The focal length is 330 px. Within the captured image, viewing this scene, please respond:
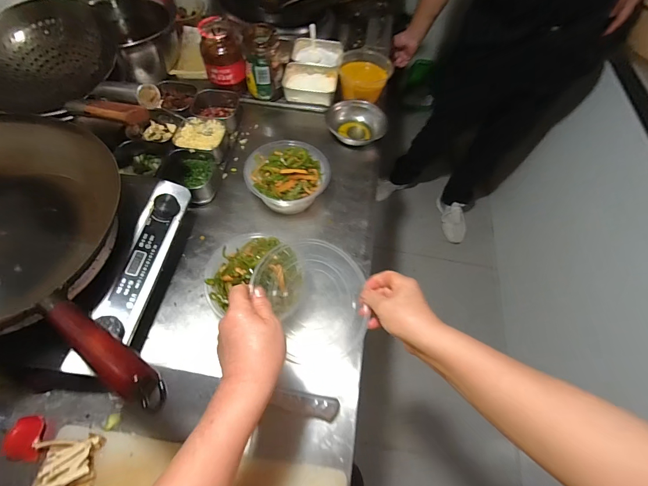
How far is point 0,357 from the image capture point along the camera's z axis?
0.454 metres

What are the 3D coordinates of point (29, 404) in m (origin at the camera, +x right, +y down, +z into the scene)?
(-0.427, 0.235, 0.476)

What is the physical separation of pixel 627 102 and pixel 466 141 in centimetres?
51.8

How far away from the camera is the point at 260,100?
0.852 meters

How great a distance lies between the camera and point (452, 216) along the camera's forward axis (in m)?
1.598

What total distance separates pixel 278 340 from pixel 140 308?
265mm

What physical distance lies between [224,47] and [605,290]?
49.53 inches

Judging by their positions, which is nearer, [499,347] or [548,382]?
[548,382]

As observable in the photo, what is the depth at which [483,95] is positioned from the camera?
3.928ft

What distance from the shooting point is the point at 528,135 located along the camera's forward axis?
1.307 metres

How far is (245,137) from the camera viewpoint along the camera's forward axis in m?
0.798

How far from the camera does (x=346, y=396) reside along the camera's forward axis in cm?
50.3

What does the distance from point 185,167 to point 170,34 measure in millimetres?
399

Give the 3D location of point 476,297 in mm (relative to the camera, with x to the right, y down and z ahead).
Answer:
(705, 252, 1520)

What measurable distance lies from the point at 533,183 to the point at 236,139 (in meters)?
1.245

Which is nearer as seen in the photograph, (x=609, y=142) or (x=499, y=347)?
(x=609, y=142)

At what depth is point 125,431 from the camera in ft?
1.523

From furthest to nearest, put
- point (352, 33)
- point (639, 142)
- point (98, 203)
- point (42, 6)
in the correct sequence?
point (352, 33) > point (639, 142) > point (42, 6) > point (98, 203)

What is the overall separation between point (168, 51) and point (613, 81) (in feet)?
4.417

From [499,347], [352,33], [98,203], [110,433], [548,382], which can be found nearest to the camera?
[548,382]

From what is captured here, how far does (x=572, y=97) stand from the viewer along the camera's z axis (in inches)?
44.01

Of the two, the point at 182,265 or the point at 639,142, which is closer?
the point at 182,265

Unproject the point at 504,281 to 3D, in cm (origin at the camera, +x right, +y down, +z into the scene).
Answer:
(80.2, 17.2, 146.2)
